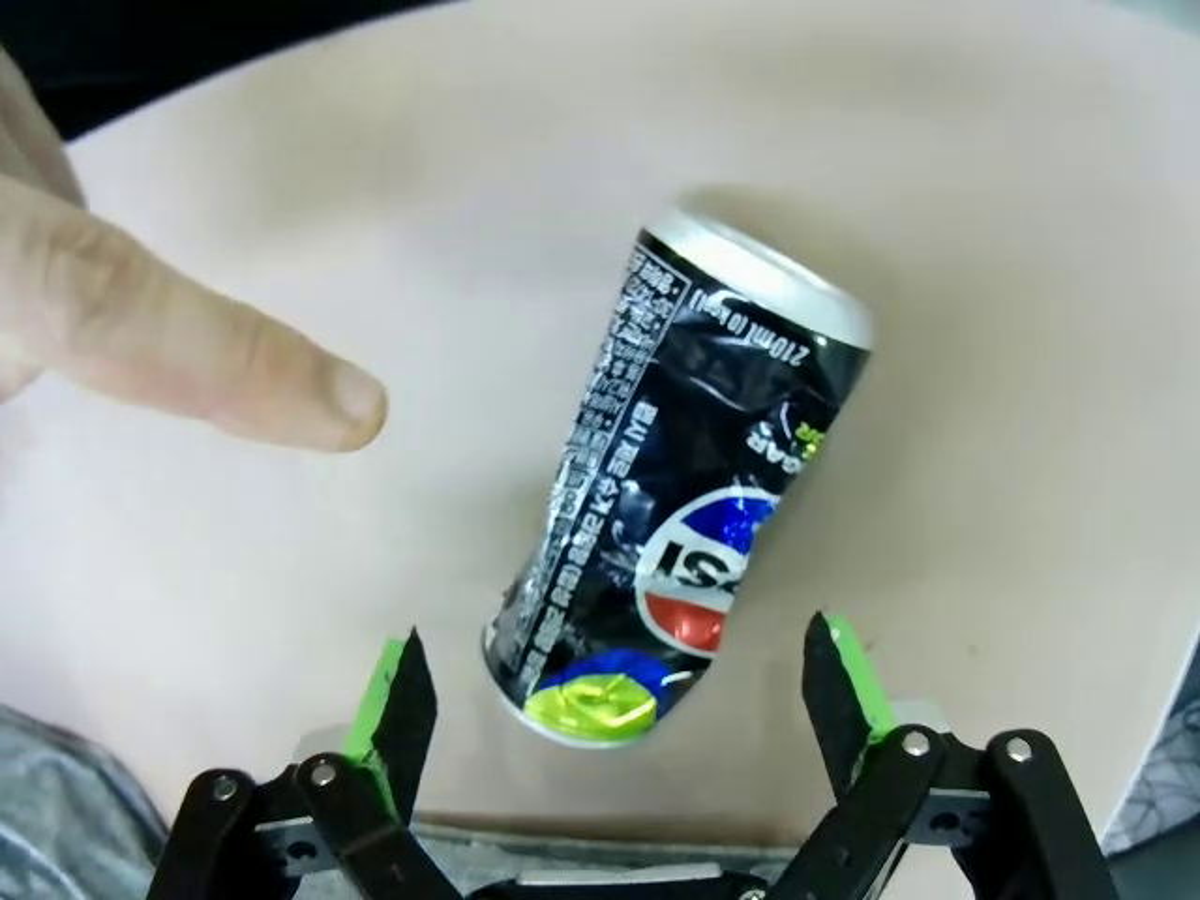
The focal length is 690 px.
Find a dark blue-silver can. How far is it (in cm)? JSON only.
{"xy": [694, 488], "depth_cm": 12.7}
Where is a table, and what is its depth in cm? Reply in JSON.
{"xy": [1050, 263], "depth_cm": 13.8}
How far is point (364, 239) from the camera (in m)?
0.164
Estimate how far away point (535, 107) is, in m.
0.146
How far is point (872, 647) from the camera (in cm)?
18.3
